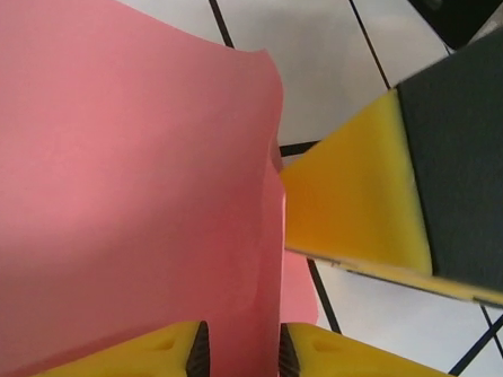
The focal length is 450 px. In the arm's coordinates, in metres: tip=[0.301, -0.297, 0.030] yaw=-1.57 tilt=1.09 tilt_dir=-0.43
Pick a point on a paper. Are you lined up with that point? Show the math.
Paper: at (125, 191)
Spot straight below the gripper: (188, 351)
Gap right in the image ≈ -0.022 m
Gap up in the image ≈ 0.037 m
Image right, in the arm's axes = (cos(yaw), sin(yaw)) = (cos(-1.57), sin(-1.57)) = (0.001, -1.000)
Image up, in the arm's axes = (-sin(yaw), cos(yaw)) = (1.000, 0.001)
Move = gap right × image right + gap up × image up = -0.022 × (0.001, -1.000) + 0.037 × (1.000, 0.001) = (0.037, 0.022) m
Target = tip + move = (0.301, -0.297) + (0.037, 0.022) = (0.338, -0.275) m
Length of the move = √(0.037² + 0.022²) = 0.043 m
Lined up (within 0.02 m)? 0.043 ≥ 0.02, so no
